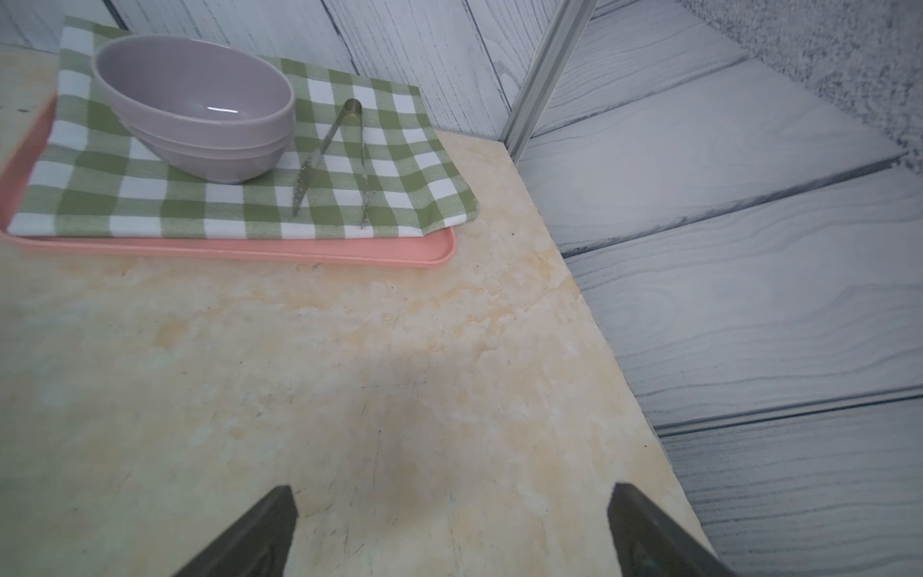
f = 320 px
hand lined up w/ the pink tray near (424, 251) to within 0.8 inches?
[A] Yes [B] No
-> B
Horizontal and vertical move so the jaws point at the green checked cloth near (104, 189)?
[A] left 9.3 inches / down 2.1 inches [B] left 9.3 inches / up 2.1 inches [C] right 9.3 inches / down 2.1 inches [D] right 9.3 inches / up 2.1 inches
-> B
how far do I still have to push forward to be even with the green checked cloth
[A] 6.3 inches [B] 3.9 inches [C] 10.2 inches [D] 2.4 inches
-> A
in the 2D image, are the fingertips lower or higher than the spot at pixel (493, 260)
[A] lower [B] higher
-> A
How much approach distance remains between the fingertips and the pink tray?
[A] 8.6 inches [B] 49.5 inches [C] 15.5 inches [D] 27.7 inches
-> A
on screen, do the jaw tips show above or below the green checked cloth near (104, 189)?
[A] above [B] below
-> B
